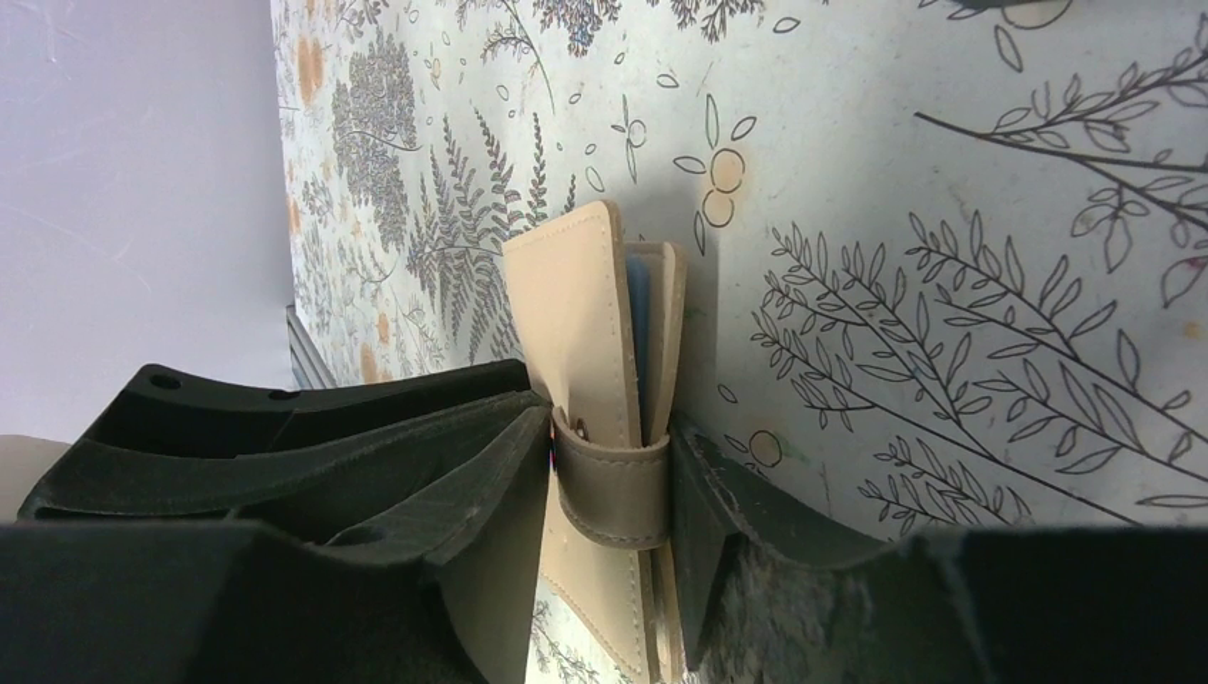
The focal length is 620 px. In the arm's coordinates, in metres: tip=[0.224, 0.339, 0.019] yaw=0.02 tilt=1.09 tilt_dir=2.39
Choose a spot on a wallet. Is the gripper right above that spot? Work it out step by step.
Wallet: pixel (610, 545)
Where the gripper would land: (606, 424)
Error right in the picture ≈ 0.014 m
Error up in the picture ≈ -0.022 m
Picture right, in the arm's axes = (cos(yaw), sin(yaw)) = (cos(0.02), sin(0.02)) = (1.000, 0.020)
Picture up, in the arm's axes = (-sin(yaw), cos(yaw)) = (-0.020, 1.000)
Move = error right × picture right + error up × picture up = 0.014 × (1.000, 0.020) + (-0.022) × (-0.020, 1.000) = (0.014, -0.022) m
New position = tip + move = (0.224, 0.339) + (0.014, -0.022) = (0.238, 0.317) m
Distance to move = √(0.014² + (-0.022)²) = 0.026 m
Lined up (within 0.02 m)? 0.026 ≥ 0.02, so no
